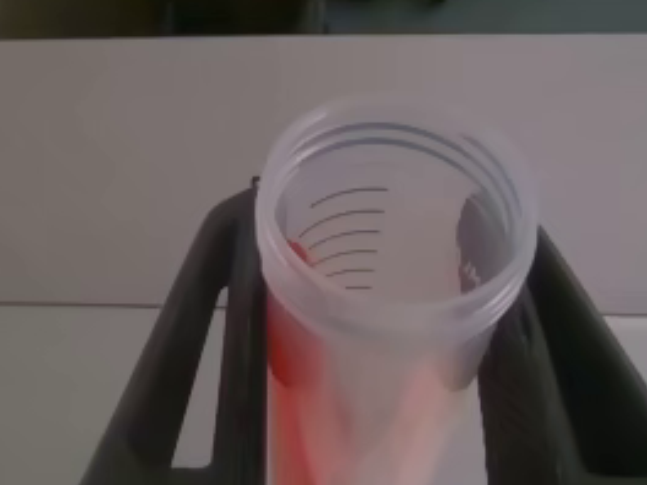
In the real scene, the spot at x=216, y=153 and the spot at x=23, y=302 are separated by 0.39 metres, point to point.
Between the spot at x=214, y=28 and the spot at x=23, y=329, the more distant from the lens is the spot at x=214, y=28.
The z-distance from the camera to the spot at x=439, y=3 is 3.93 metres.
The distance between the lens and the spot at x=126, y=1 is 3.11 metres.
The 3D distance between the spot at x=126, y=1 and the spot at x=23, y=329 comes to 2.22 metres.
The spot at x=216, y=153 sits 1.18 metres from the camera.
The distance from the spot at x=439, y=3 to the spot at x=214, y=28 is 1.16 metres.
